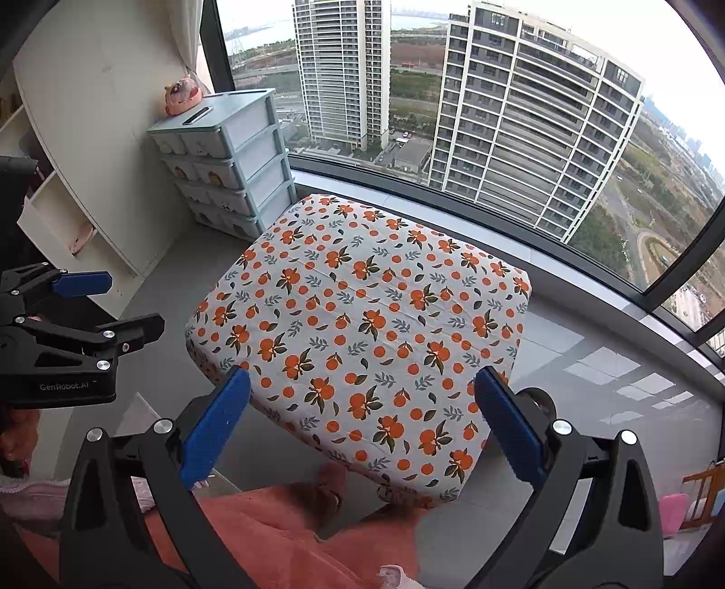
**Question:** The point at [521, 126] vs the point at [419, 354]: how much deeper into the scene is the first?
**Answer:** The depth gap between the point at [419, 354] and the farther point at [521, 126] is 38.8 cm.

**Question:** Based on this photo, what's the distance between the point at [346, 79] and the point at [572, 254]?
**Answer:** The point at [346, 79] and the point at [572, 254] sit about 145.4 cm from each other.

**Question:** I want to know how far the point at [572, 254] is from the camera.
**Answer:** From where the picture was taken, the point at [572, 254] is about 115.2 cm away.

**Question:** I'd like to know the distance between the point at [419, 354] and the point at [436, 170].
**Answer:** The point at [419, 354] and the point at [436, 170] are 112.1 cm apart.

